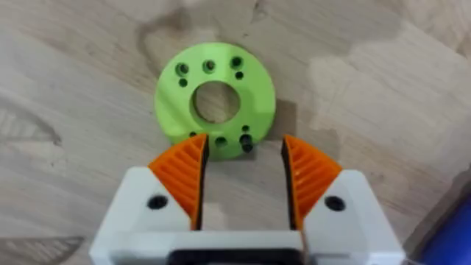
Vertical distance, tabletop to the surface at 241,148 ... 0.023 m
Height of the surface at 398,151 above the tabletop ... 0.000 m
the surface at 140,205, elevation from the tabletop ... 0.114 m
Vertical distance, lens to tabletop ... 0.207 m
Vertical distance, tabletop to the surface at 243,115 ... 0.019 m
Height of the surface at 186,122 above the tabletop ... 0.019 m
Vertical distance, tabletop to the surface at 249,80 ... 0.018 m
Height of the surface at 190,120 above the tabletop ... 0.019 m
